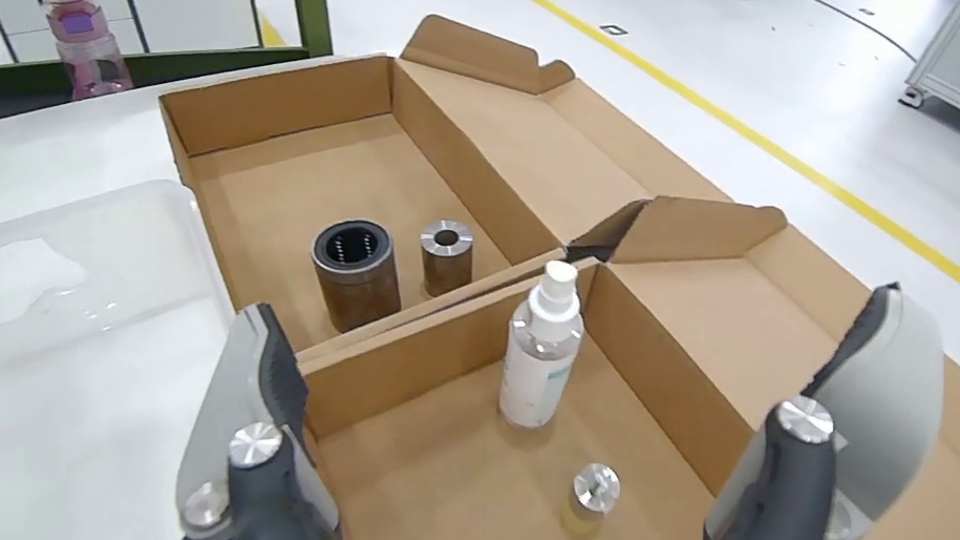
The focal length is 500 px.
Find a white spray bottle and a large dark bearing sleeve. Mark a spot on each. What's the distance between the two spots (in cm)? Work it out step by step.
White spray bottle: at (534, 370), depth ~ 28.2 cm
Large dark bearing sleeve: at (357, 268), depth ~ 31.8 cm
Gap in the image plane ~ 12.7 cm
Depth gap = 31.8 - 28.2 = 3.6 cm
Straight-line distance = sqrt(gap in the image plane**2 + depth gap**2) = sqrt(12.7**2 + 3.6**2) = 13.2 cm
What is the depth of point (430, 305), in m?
0.31
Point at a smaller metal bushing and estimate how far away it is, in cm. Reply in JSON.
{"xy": [445, 254], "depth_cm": 36.5}
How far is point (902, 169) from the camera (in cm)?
195.9
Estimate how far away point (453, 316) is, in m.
0.31
